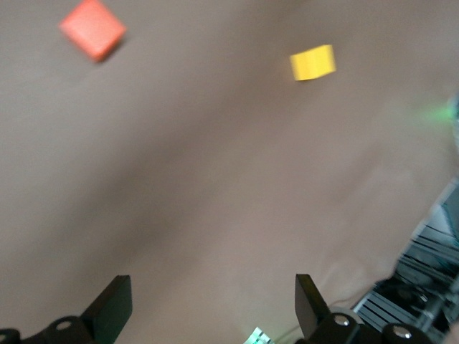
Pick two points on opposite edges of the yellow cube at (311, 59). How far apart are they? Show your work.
Actual span ≈ 5.0 cm
Endpoints: (309, 50), (317, 77)
Apparent span = √((317 - 309)² + (77 - 50)²) = 28 px
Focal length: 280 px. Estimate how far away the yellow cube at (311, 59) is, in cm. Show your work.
Distance = focal length · actual span / apparent span = 280 · 5.0 / 28 = 50.0 cm
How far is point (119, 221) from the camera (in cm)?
44.4
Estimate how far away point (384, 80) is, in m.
0.658
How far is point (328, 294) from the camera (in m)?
0.712
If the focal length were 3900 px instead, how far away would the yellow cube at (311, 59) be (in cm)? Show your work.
Distance = focal length · actual span / apparent span = 3900 · 5.0 / 28 = 696.4 cm
